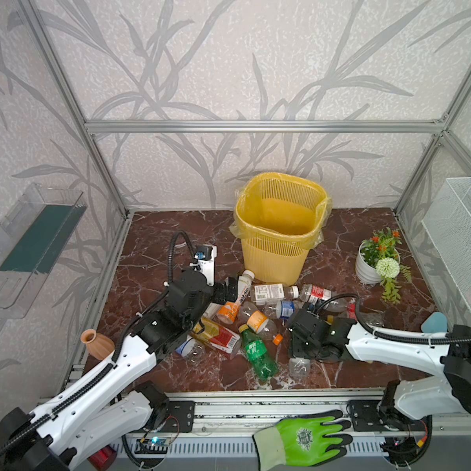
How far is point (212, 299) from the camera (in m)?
0.661
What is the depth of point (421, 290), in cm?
99.2
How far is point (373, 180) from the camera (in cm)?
116.7
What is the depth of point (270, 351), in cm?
85.4
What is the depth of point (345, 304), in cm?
93.5
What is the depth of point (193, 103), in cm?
91.8
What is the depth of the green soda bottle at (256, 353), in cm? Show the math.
Edges: (239, 327), (272, 379)
True size ≈ 16.8 cm
Size in the image = √((272 - 239)² + (379 - 327)²) = 62 px
Focal length ≈ 290 px
Distance = focal length · true size / size in the image = 290 · 16.8 / 62 = 78.6 cm
